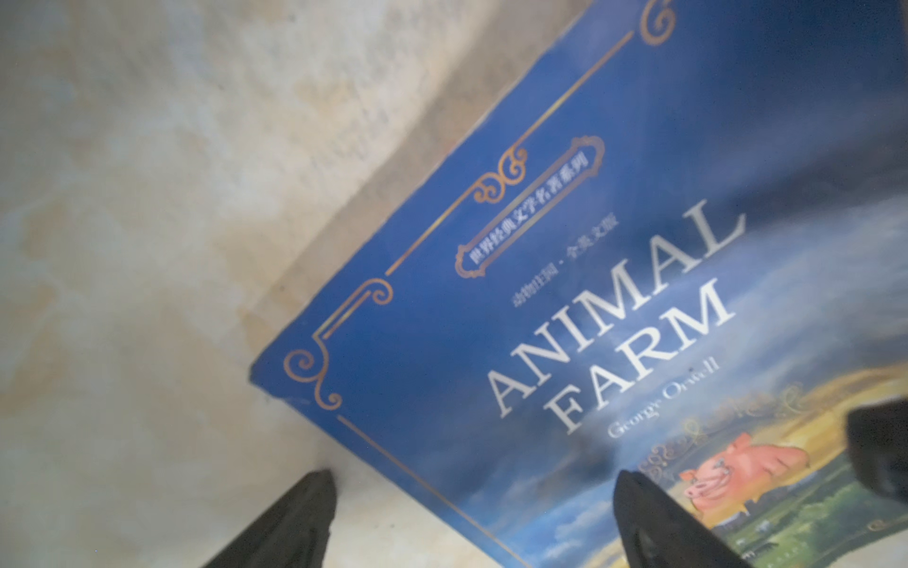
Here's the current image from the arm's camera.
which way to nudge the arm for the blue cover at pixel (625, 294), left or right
right
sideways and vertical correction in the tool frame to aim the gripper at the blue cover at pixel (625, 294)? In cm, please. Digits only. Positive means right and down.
4.4, -4.9
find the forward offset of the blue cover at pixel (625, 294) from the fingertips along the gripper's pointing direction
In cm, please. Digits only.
1.2
